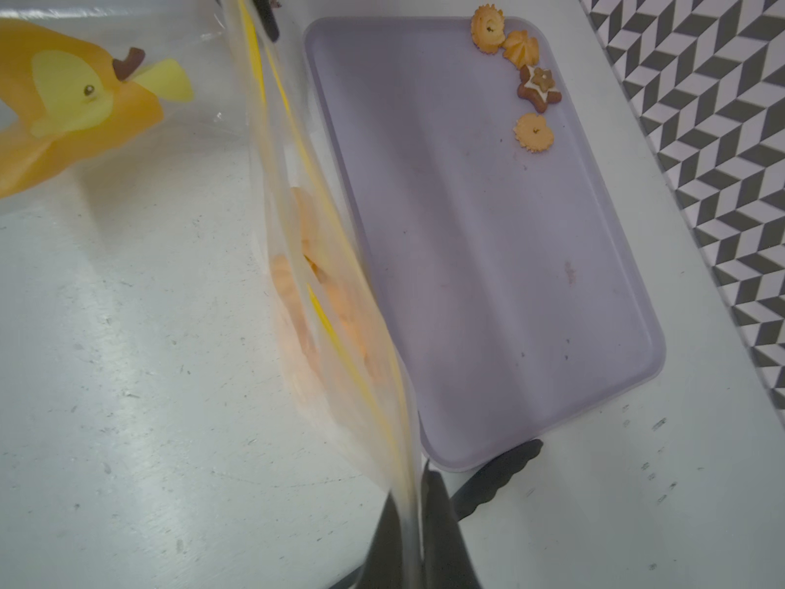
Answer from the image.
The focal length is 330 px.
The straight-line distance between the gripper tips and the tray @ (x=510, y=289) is twenty-seven centimetres.
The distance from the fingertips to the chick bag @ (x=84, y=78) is twenty-eight centimetres.
